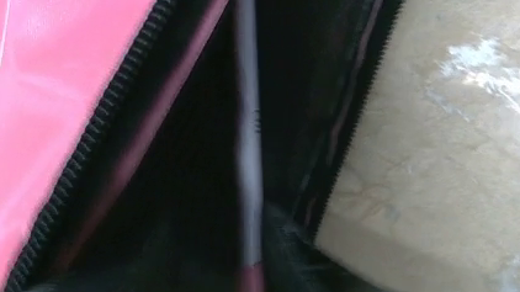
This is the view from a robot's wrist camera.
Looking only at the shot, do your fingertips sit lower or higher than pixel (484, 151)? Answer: lower
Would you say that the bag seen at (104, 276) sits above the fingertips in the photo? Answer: no
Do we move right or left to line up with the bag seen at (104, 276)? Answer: left
